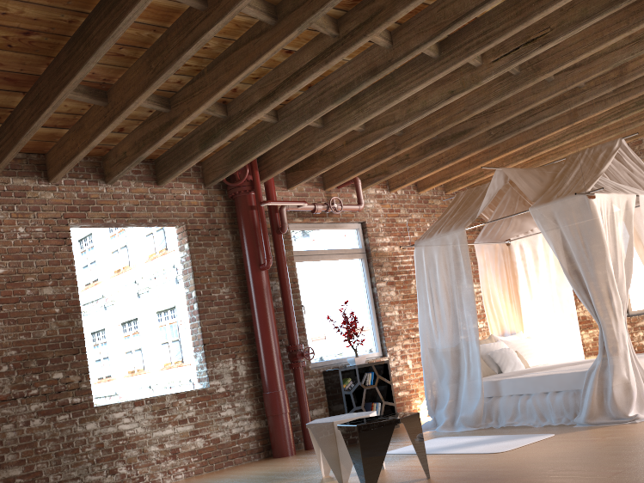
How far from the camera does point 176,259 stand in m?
29.5

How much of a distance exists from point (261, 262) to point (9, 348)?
2.79 meters

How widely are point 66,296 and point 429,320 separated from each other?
12.5ft

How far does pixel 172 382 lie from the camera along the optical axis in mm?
30011

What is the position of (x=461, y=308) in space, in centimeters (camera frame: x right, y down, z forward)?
(150, 72, 810)

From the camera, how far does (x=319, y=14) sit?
17.3 ft

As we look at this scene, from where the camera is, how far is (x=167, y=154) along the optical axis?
8.02 metres

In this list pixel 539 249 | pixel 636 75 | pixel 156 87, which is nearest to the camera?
pixel 156 87

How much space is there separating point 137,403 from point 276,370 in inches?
61.6

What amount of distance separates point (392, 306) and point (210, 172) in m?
3.13

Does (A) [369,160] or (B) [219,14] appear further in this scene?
(A) [369,160]

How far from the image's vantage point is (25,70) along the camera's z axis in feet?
19.0

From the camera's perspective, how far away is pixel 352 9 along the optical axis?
5.83 metres

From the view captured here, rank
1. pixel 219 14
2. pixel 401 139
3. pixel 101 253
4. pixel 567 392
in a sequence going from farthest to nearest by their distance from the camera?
1. pixel 101 253
2. pixel 401 139
3. pixel 567 392
4. pixel 219 14

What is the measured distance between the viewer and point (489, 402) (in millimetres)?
7786

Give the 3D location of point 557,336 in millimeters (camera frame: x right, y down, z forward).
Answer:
(2899, 1168, 9227)

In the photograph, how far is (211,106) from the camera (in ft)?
22.9

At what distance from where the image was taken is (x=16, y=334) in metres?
6.90

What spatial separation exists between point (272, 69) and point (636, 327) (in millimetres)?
6541

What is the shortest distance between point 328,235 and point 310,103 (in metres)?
2.85

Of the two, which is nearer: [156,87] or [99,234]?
[156,87]

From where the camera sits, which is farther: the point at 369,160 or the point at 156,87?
the point at 369,160

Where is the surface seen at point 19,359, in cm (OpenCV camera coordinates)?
(-275, 108, 686)
